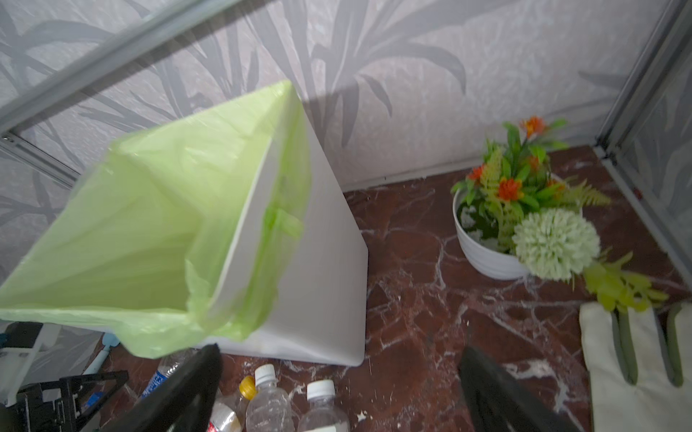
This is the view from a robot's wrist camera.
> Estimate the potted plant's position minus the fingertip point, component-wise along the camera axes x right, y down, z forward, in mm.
(188, -38, 147)
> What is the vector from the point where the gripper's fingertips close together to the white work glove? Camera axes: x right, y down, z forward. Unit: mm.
(305, 131, 162)
